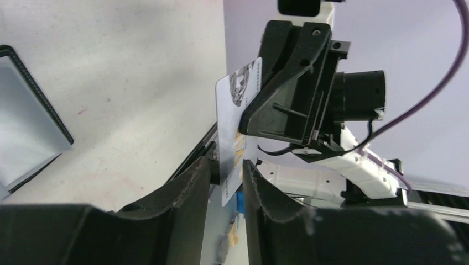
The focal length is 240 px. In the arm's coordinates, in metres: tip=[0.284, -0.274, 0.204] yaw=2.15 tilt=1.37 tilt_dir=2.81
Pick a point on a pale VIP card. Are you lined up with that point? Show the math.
Pale VIP card: at (238, 86)
Spot straight below the gripper: (224, 162)
Gap right in the image ≈ -0.001 m
Gap up in the image ≈ 0.046 m
Image right, in the arm's axes = (cos(yaw), sin(yaw)) = (cos(2.15), sin(2.15)) = (-0.547, 0.837)
Image up, in the arm's axes = (-sin(yaw), cos(yaw)) = (-0.837, -0.547)
Move = gap right × image right + gap up × image up = -0.001 × (-0.547, 0.837) + 0.046 × (-0.837, -0.547) = (-0.038, -0.026) m
New position = tip + move = (0.284, -0.274) + (-0.038, -0.026) = (0.246, -0.300) m
Distance to move = √((-0.038)² + (-0.026)²) = 0.046 m
Lined up (within 0.02 m)? 0.046 ≥ 0.02, so no
